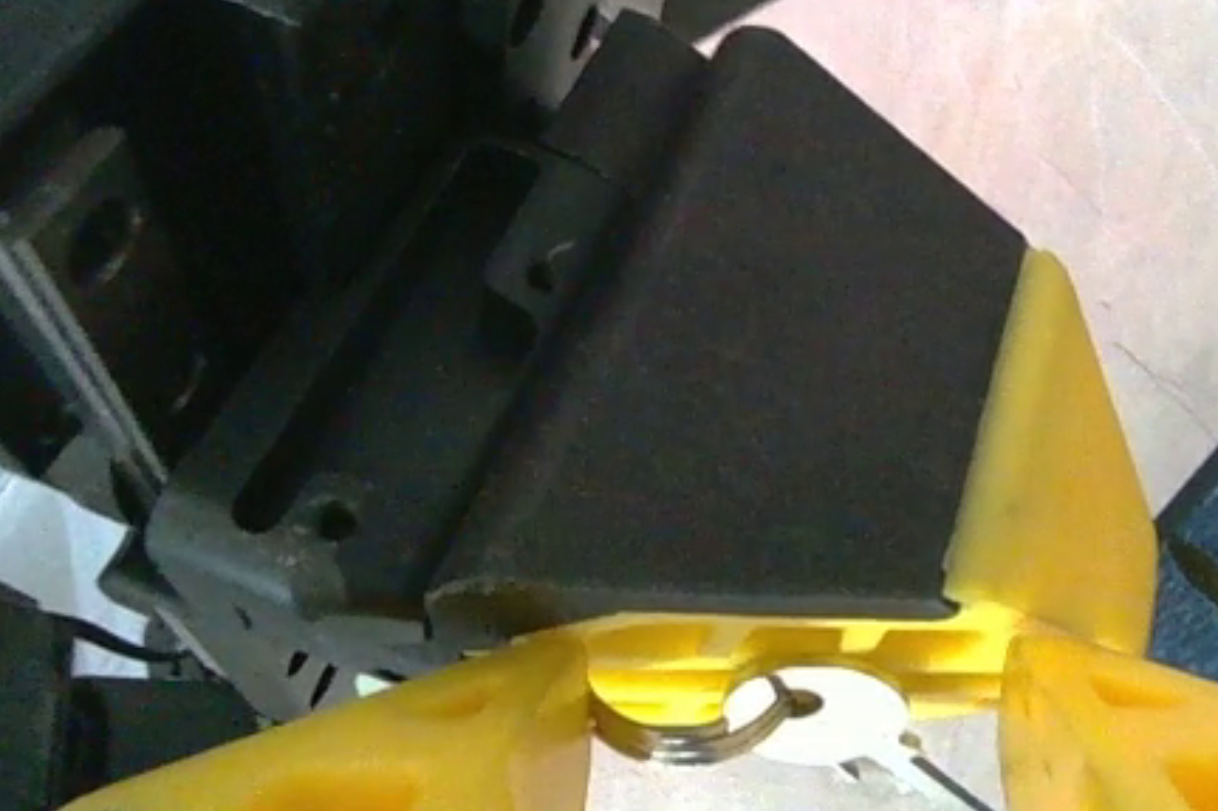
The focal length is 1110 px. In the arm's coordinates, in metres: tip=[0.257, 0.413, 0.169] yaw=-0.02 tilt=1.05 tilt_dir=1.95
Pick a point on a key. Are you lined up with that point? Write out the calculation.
Key: at (837, 727)
Going straight down, the gripper lands at: (790, 697)
Offset right in the image ≈ -0.003 m
Offset up in the image ≈ -0.001 m
Image right, in the arm's axes = (cos(yaw), sin(yaw)) = (cos(-0.02), sin(-0.02)) = (1.000, -0.020)
Image up, in the arm's axes = (-sin(yaw), cos(yaw)) = (0.020, 1.000)
Move = offset right × image right + offset up × image up = -0.003 × (1.000, -0.020) + (-0.001) × (0.020, 1.000) = (-0.003, -0.001) m
New position = tip + move = (0.257, 0.413) + (-0.003, -0.001) = (0.254, 0.412) m
Distance to move = √((-0.003)² + (-0.001)²) = 0.003 m
Lined up (within 0.02 m)? 0.003 < 0.02, so yes
